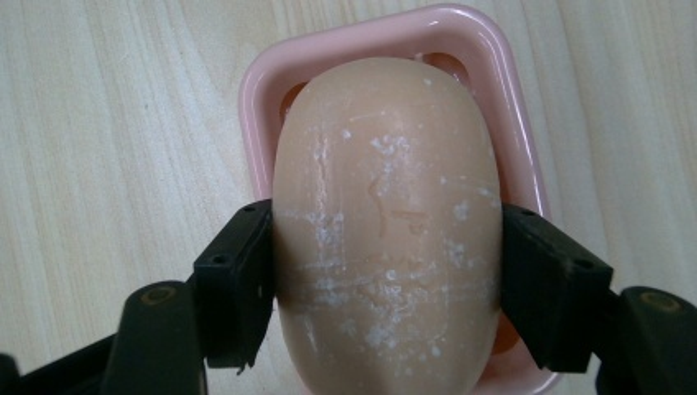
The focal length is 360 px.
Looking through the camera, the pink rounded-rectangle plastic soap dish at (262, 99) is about 109 millimeters away.
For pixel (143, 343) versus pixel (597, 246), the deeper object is pixel (597, 246).
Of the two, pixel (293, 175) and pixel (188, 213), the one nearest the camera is pixel (293, 175).
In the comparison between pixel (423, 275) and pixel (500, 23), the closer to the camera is pixel (423, 275).
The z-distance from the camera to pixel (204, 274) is 65 millimeters.
